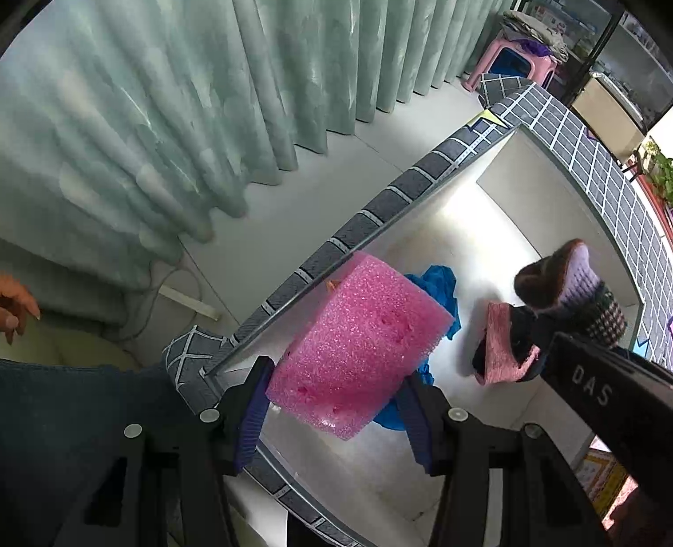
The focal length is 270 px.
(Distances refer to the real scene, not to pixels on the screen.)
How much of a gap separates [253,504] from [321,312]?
853mm

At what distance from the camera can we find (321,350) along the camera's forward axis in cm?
9.6

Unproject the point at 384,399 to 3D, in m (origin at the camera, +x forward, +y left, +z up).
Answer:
(0.098, -0.019, -0.049)

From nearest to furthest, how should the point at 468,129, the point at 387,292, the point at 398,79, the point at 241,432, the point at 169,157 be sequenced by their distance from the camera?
the point at 241,432
the point at 387,292
the point at 468,129
the point at 169,157
the point at 398,79

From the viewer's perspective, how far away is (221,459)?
2.26 inches

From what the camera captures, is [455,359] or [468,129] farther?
[468,129]

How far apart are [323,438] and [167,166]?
681 mm

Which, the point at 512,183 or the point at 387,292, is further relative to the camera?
the point at 512,183

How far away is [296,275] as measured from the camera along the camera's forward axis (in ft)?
0.739

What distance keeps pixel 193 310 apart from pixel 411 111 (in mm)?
1158

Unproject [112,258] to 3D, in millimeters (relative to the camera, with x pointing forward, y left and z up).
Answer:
(576, 624, 55)

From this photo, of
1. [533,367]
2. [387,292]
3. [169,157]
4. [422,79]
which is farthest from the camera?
[422,79]

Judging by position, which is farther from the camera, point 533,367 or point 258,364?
point 533,367

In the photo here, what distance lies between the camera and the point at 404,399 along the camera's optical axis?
3.72 inches

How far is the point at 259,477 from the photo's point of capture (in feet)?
0.553

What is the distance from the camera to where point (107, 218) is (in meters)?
0.462

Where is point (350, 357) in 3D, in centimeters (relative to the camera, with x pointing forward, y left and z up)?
(9.6, -0.5, -3.0)

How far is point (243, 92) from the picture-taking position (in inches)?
19.45

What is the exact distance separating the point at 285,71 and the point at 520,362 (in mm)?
779

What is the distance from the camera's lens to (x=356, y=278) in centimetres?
9.7

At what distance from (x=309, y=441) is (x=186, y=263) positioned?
80.4 cm

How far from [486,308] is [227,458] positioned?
0.228 m

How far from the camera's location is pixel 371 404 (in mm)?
97
